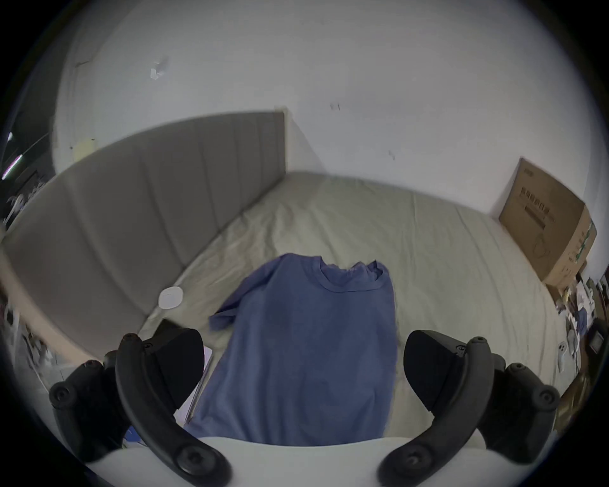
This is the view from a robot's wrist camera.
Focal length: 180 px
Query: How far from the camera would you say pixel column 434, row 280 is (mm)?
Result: 387 millimetres
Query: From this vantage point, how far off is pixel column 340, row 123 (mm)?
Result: 803 millimetres
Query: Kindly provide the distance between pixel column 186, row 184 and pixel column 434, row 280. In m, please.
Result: 0.665 metres
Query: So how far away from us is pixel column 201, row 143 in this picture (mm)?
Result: 362 millimetres
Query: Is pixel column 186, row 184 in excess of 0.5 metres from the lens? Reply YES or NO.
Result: NO
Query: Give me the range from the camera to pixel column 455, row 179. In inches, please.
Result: 30.1 inches
